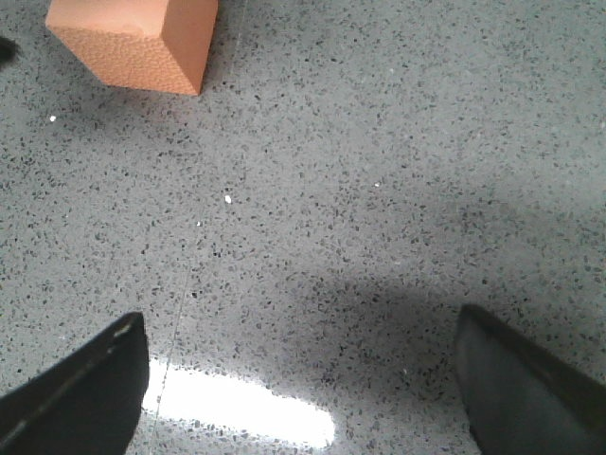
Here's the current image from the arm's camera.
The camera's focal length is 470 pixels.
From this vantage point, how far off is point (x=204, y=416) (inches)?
Approximately 9.4 in.

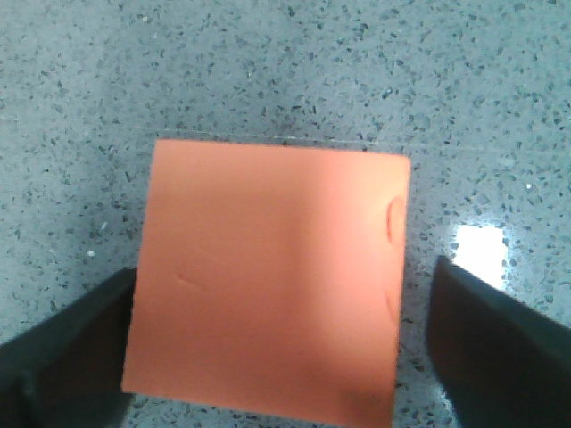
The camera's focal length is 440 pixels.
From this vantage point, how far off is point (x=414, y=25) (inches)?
Approximately 6.4 in.

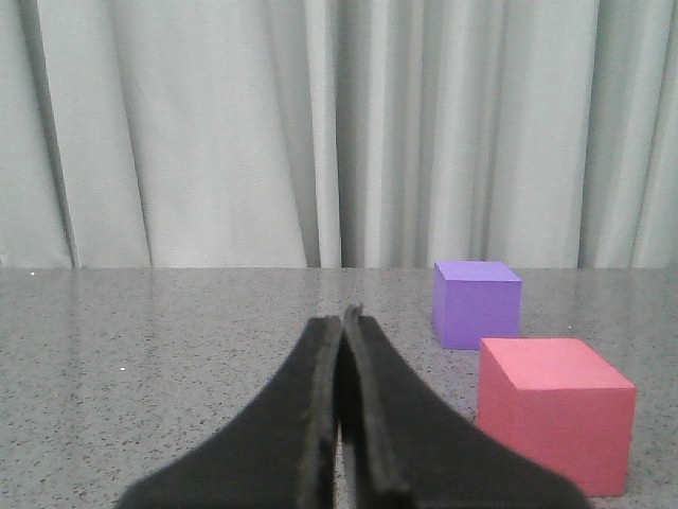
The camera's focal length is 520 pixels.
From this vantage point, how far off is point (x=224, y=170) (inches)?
Approximately 25.5 in.

